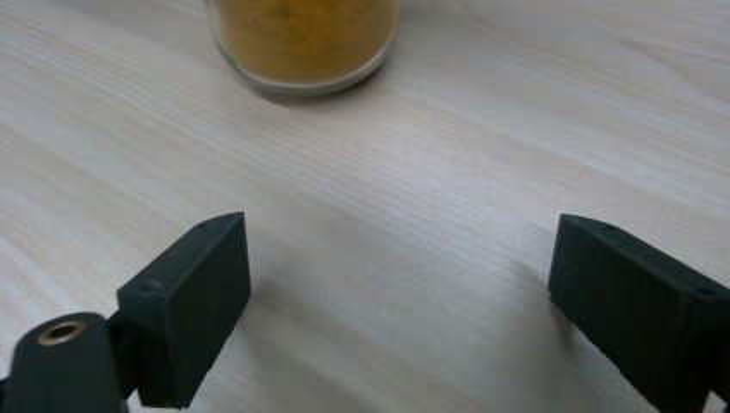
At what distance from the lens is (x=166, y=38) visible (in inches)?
5.11

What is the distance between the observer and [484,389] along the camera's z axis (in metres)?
0.07

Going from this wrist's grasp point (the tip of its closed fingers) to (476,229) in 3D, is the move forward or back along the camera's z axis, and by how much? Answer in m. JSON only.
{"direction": "back", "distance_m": 0.022}

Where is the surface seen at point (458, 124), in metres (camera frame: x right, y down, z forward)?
(0.027, -0.023, 0.107)

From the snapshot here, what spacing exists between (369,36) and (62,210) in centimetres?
9.1

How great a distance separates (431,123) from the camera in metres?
0.11

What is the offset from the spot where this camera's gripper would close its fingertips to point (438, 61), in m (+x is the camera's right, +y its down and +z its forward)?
(0.015, -0.054, 0.009)

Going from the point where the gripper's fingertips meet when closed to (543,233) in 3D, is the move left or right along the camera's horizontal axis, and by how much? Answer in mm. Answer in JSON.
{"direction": "right", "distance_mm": 34}

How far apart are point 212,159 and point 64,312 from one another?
0.05 meters

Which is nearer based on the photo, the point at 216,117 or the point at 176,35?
the point at 216,117

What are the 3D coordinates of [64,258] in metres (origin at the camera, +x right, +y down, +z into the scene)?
(-0.071, 0.013, 0.088)

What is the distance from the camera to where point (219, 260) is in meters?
0.06

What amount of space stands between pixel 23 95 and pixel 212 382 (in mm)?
113

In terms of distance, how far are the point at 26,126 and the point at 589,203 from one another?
0.521 ft

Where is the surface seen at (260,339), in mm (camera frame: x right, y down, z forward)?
(-22, 28, 78)

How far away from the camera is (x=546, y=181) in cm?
9.7

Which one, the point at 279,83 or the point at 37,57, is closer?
the point at 279,83

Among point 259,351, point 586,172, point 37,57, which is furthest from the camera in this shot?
point 37,57

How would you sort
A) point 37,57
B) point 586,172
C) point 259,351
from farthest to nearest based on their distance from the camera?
point 37,57, point 586,172, point 259,351

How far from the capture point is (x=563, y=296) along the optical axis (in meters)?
0.07

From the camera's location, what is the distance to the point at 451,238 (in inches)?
3.50

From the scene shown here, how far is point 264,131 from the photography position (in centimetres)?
10.7

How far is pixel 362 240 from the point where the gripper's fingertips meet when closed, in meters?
0.03

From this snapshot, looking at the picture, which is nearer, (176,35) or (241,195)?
(241,195)

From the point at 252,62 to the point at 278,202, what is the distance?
38mm

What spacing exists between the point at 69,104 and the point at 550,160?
14.3 centimetres

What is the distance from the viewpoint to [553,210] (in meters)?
0.09
